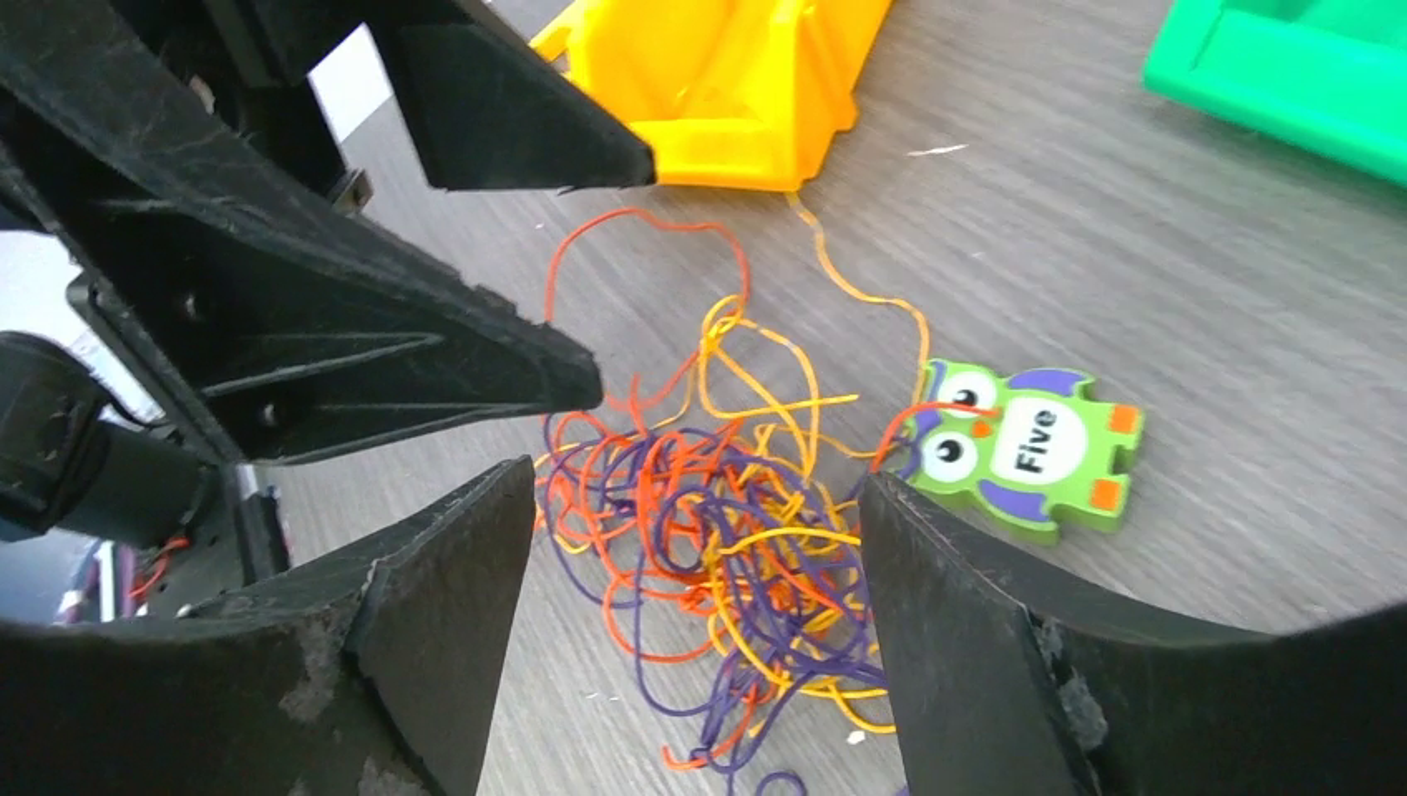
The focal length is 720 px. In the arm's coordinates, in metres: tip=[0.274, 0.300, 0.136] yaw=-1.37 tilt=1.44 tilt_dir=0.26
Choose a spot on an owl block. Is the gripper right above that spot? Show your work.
Owl block: at (1027, 456)
Where the gripper would land: (843, 615)
Offset right in the image ≈ 0.068 m
Offset up in the image ≈ 0.038 m
Image right, in the arm's axes = (cos(yaw), sin(yaw)) = (cos(-1.37), sin(-1.37)) = (0.199, -0.980)
Image up, in the arm's axes = (-sin(yaw), cos(yaw)) = (0.980, 0.199)
Move = offset right · image right + offset up · image up = 0.068 · (0.199, -0.980) + 0.038 · (0.980, 0.199) = (0.051, -0.059) m
Goal = tip + move = (0.274, 0.300) + (0.051, -0.059) = (0.325, 0.241) m
Length of the move = √(0.051² + (-0.059)²) = 0.078 m
Lined up (within 0.02 m)? 0.078 ≥ 0.02, so no
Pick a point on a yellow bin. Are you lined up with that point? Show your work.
Yellow bin: at (725, 75)
Where the gripper would land: (843, 615)
Offset right in the image ≈ -0.034 m
Offset up in the image ≈ 0.298 m
Image right, in the arm's axes = (cos(yaw), sin(yaw)) = (cos(-1.37), sin(-1.37)) = (0.199, -0.980)
Image up, in the arm's axes = (-sin(yaw), cos(yaw)) = (0.980, 0.199)
Move = offset right · image right + offset up · image up = -0.034 · (0.199, -0.980) + 0.298 · (0.980, 0.199) = (0.285, 0.093) m
Goal = tip + move = (0.274, 0.300) + (0.285, 0.093) = (0.559, 0.393) m
Length of the move = √(0.285² + 0.093²) = 0.300 m
Lined up (within 0.02 m)? 0.300 ≥ 0.02, so no
